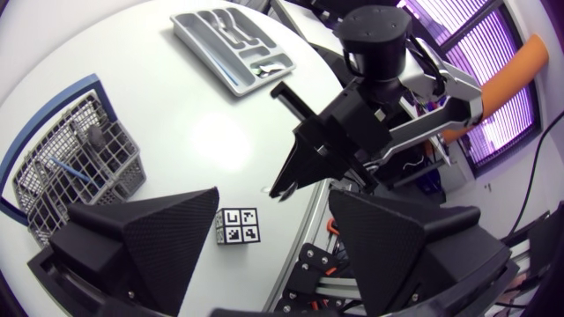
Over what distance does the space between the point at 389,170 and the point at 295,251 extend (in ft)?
5.526

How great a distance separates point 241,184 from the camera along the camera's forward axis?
0.393 metres

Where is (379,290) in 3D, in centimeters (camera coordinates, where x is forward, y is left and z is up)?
(5.2, -4.0, -5.5)

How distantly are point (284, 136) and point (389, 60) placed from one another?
37.5 cm

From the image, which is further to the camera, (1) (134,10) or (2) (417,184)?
(2) (417,184)

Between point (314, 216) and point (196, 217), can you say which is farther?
point (314, 216)

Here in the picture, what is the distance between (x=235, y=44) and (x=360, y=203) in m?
0.608

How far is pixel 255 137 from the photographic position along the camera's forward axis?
1.516 feet

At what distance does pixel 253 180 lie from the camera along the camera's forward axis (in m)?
0.409

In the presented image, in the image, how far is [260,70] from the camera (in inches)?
22.14

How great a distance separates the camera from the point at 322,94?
2.242 feet

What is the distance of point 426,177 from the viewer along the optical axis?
1.936m

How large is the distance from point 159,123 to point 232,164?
177 mm

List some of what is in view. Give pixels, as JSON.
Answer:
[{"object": "blue stick", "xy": [67, 167]}]

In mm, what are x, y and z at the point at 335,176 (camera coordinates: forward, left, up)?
(203, -65, -35)

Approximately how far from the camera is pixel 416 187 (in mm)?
2099

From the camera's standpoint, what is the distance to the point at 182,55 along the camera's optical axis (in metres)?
0.478

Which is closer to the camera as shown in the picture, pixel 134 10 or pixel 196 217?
pixel 196 217
